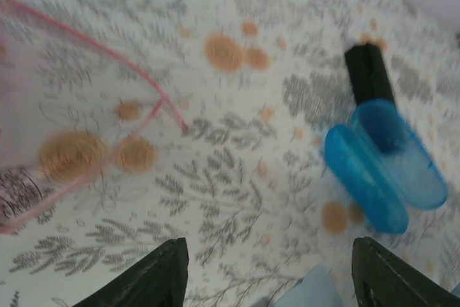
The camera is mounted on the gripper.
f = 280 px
Query: Would a straight-line move of 400 millimetres from the gripper's fingertips be too short to reach the sunglasses at column 56, row 128?
Result: no
Query: Is the claw currently positioned left of the blue case at column 383, row 167?
Result: yes
Query: If the robot picked up the blue case at column 383, row 167 and carried it to the sunglasses at column 56, row 128, would that object end up farther from the camera or closer to it than where it started?
Result: closer
